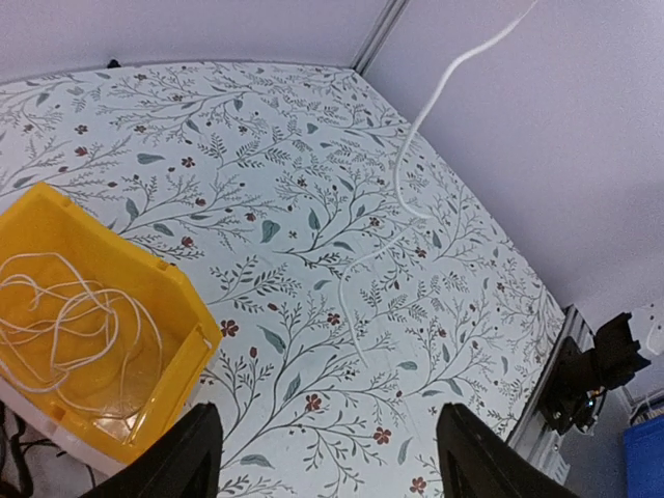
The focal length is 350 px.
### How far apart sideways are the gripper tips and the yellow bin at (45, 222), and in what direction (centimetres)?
20.8 centimetres left.

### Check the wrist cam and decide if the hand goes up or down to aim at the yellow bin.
Up.

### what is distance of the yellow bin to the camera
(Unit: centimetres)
20.1 centimetres.

